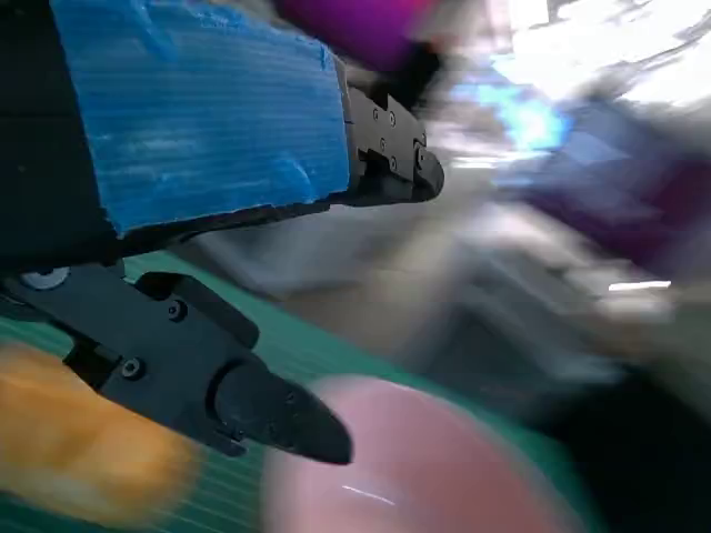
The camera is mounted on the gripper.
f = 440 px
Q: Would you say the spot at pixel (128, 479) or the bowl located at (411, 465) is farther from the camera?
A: the bowl located at (411, 465)
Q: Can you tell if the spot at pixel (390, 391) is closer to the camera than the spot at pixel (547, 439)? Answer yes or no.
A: yes
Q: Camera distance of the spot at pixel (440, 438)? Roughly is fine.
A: around 31 centimeters
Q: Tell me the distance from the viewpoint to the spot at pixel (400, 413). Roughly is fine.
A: around 30 centimeters
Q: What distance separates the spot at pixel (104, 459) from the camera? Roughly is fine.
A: around 22 centimeters
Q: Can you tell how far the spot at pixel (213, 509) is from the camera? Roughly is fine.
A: around 26 centimeters
